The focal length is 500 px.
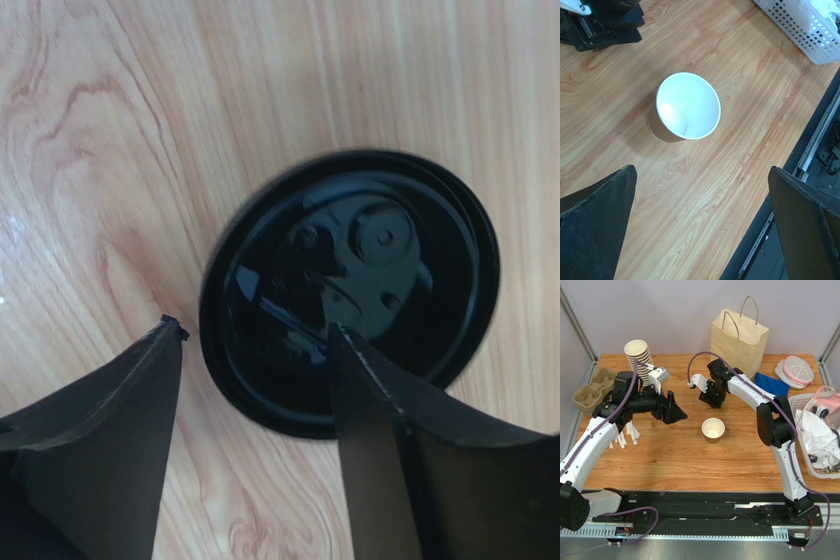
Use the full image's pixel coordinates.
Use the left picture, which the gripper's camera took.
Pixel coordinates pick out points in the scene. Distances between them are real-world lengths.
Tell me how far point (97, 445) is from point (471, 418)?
0.191 ft

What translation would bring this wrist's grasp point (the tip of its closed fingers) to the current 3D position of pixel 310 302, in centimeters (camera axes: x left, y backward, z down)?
(-1.8, -1.1, -0.9)

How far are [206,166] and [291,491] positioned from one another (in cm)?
13.3

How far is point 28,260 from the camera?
0.464ft

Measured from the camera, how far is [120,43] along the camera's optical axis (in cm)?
12.4

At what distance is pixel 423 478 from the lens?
6.4cm

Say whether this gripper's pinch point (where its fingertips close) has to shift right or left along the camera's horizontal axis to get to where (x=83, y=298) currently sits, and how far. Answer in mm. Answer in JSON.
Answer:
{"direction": "left", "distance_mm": 51}

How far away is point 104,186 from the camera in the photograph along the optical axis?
0.137 meters

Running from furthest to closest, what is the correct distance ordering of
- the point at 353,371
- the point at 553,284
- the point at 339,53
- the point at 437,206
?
the point at 553,284 > the point at 437,206 > the point at 339,53 > the point at 353,371

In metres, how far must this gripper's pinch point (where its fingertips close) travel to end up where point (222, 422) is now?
0.047

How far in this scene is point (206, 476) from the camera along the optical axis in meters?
0.188

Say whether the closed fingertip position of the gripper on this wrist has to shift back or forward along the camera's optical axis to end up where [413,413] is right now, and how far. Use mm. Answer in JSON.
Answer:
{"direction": "back", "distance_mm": 66}

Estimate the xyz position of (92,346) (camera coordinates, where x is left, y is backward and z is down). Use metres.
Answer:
(0.059, -0.156, 0.021)

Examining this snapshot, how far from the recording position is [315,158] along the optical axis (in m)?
0.146

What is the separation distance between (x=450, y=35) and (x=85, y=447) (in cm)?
13.8

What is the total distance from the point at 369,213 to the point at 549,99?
64mm

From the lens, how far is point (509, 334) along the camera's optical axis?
189mm

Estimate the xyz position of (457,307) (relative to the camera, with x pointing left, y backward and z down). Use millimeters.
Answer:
(-60, -172, 9)

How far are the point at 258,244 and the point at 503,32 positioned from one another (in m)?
0.091

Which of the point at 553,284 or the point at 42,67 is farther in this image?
the point at 553,284

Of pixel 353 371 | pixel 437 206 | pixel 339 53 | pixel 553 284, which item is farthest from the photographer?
pixel 553 284

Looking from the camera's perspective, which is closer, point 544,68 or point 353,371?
point 353,371

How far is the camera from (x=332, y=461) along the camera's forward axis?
19.8cm

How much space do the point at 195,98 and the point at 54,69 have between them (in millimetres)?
36

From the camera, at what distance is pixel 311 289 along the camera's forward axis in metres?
0.159

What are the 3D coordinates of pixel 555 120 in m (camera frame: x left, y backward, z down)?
(-0.084, -0.157, -0.049)

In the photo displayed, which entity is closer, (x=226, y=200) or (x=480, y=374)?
(x=226, y=200)
